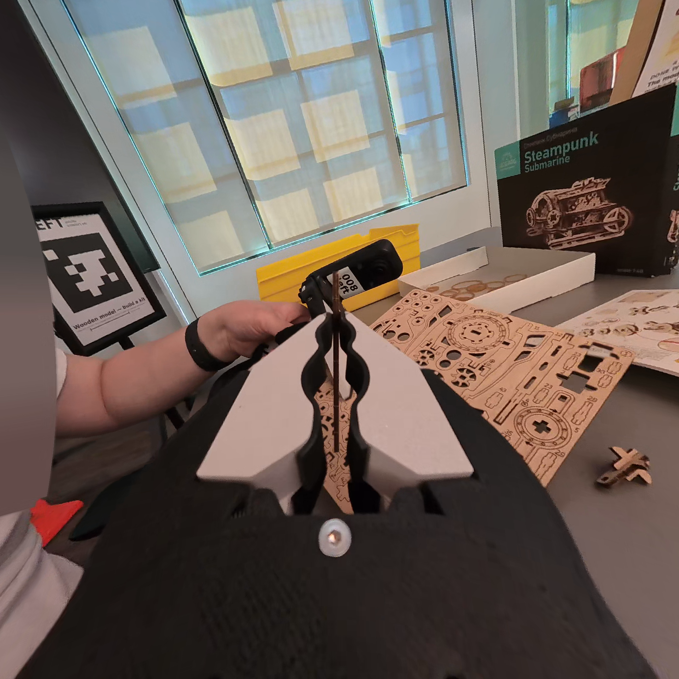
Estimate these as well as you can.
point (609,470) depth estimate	14.9cm
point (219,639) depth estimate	4.0cm
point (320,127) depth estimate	257.9cm
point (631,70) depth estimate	32.9cm
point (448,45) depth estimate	268.5cm
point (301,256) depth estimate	62.8cm
